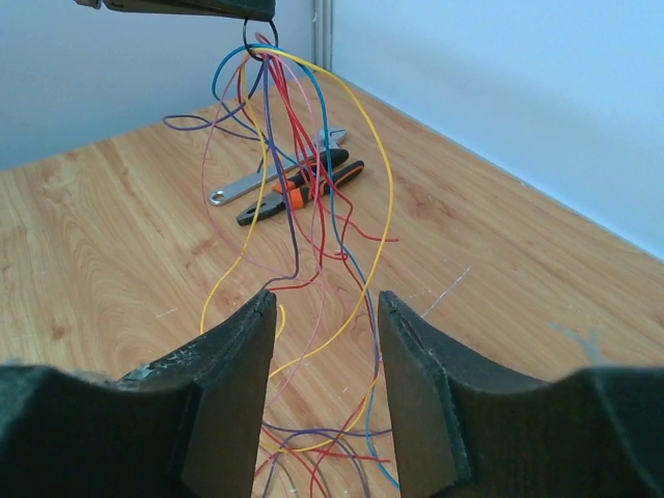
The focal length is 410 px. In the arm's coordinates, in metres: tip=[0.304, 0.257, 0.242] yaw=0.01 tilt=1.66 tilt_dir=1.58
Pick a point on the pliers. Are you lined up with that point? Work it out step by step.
Pliers: pixel (301, 194)
Going straight down, the gripper lands at: (316, 482)
Error right in the image ≈ -0.026 m
Error up in the image ≈ 0.329 m
Image right, in the arm's axes = (cos(yaw), sin(yaw)) = (cos(0.01), sin(0.01)) = (1.000, 0.010)
Image up, in the arm's axes = (-sin(yaw), cos(yaw)) = (-0.010, 1.000)
Move = error right × image right + error up × image up = -0.026 × (1.000, 0.010) + 0.329 × (-0.010, 1.000) = (-0.029, 0.329) m
New position = tip + move = (0.304, 0.257) + (-0.029, 0.329) = (0.275, 0.586) m
Length of the move = √((-0.029)² + 0.329²) = 0.330 m
Lined up (within 0.02 m)? 0.330 ≥ 0.02, so no
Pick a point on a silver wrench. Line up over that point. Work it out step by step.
Silver wrench: pixel (243, 186)
Going straight down, the gripper lands at: (316, 482)
Error right in the image ≈ -0.107 m
Error up in the image ≈ 0.361 m
Image right, in the arm's axes = (cos(yaw), sin(yaw)) = (cos(0.01), sin(0.01)) = (1.000, 0.010)
Image up, in the arm's axes = (-sin(yaw), cos(yaw)) = (-0.010, 1.000)
Move = error right × image right + error up × image up = -0.107 × (1.000, 0.010) + 0.361 × (-0.010, 1.000) = (-0.111, 0.360) m
New position = tip + move = (0.304, 0.257) + (-0.111, 0.360) = (0.193, 0.617) m
Length of the move = √((-0.111)² + 0.360²) = 0.377 m
Lined up before moving (within 0.02 m)? 0.377 ≥ 0.02, so no
